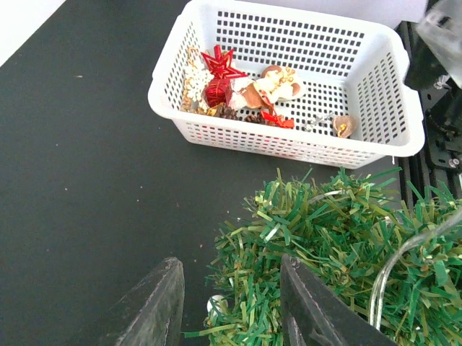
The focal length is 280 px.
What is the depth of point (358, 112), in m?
0.476
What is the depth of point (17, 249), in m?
0.349
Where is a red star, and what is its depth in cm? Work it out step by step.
Position in the image: (219, 65)
Edges: (214, 47), (231, 78)
Apparent size = √((231 - 214)² + (78 - 47)²) = 35 px
True size ≈ 6.3 cm
Distance = focal length · true size / apparent size = 280 · 6.3 / 35 = 50.4 cm
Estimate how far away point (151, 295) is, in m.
0.066
